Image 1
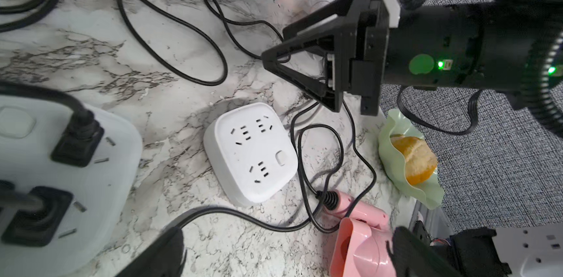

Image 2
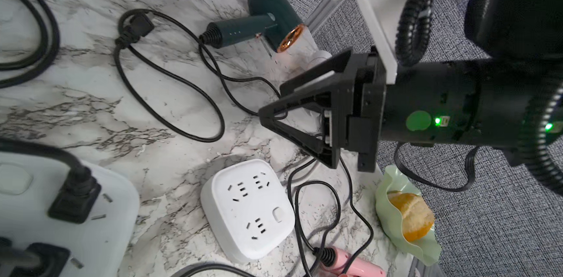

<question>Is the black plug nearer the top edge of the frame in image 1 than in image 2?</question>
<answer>yes</answer>
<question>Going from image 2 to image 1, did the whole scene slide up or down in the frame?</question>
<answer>up</answer>
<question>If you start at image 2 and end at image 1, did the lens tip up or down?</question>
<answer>down</answer>
